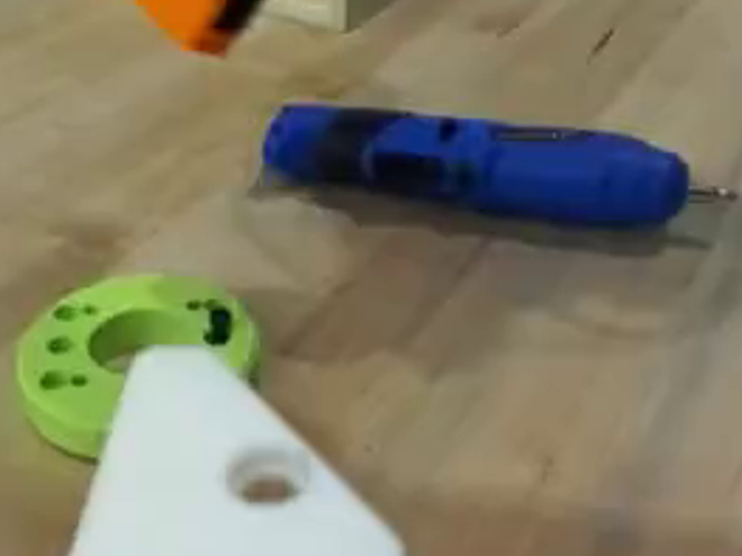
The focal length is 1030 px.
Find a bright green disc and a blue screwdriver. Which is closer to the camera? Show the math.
Bright green disc: at (134, 311), depth ≈ 40.1 cm
Blue screwdriver: at (579, 179), depth ≈ 47.6 cm
Compare the depths: 40.1 < 47.6
Closer to the camera: bright green disc
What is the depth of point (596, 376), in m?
0.416
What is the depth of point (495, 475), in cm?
36.9
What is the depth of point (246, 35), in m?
0.665
